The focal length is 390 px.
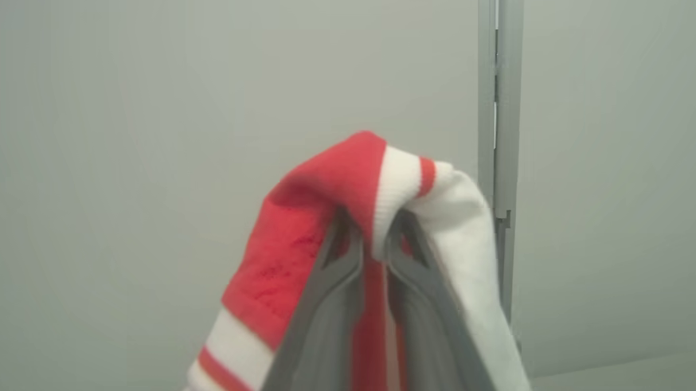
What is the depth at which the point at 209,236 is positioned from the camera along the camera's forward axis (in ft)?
2.117

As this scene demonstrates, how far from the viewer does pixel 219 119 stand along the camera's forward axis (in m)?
0.607

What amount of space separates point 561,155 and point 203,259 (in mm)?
638

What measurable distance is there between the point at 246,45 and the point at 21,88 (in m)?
0.318

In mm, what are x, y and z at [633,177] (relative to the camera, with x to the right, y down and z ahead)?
(536, -32, 686)

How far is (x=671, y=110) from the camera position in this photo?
657 millimetres

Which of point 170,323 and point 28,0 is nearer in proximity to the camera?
point 28,0

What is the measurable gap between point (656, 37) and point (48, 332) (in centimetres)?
113.4

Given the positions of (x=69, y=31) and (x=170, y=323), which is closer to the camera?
(x=69, y=31)

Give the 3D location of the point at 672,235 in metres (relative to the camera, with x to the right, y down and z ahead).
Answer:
(0.647, 0.081, 0.719)

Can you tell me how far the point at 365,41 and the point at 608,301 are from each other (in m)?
0.688

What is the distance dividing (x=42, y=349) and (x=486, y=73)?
0.852 m

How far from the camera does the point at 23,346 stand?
0.657m

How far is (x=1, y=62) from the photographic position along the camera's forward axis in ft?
1.828

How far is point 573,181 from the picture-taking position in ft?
2.233

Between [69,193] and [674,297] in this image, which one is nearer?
[69,193]

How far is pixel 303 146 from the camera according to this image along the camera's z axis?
24.73 inches

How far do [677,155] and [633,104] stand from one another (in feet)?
0.478

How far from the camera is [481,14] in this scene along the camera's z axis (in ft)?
1.959

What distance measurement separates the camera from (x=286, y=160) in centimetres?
63.0

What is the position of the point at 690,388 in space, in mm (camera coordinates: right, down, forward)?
(397, 226, 415)
